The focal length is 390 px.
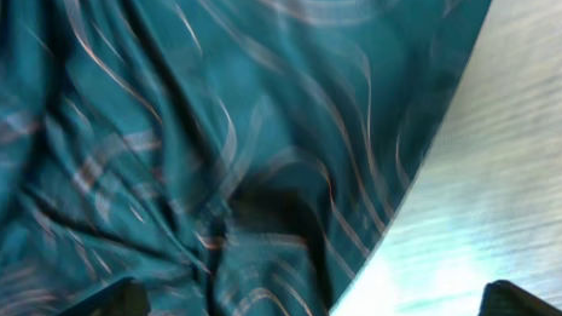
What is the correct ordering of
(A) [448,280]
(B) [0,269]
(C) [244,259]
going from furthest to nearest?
1. (B) [0,269]
2. (C) [244,259]
3. (A) [448,280]

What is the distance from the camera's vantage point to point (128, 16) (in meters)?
0.201

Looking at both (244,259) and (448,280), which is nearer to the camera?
(448,280)

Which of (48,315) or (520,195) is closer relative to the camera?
(520,195)

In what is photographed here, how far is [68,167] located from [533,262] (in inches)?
10.32

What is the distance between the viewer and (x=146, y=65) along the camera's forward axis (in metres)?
0.207

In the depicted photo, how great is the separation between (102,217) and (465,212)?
8.16 inches

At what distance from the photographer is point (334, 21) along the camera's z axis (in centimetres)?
17.9

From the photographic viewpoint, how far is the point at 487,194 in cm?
18.6

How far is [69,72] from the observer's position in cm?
21.9

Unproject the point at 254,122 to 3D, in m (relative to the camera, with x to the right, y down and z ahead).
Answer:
(-0.013, -0.018, 0.203)

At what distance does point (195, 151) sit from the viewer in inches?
8.48

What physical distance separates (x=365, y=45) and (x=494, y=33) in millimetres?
56

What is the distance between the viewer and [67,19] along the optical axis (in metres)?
0.210

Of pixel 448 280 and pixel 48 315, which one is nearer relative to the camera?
pixel 448 280

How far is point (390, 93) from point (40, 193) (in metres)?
0.214

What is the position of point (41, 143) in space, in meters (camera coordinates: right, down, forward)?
(-0.138, -0.008, 0.237)

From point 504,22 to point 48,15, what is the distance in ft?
0.729

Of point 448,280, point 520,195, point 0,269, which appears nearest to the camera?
point 520,195

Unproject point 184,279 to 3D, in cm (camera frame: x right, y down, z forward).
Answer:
(-5.8, 7.4, 24.4)

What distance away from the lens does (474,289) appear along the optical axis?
0.203 meters

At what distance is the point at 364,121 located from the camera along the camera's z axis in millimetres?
189

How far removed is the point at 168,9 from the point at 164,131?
0.062m
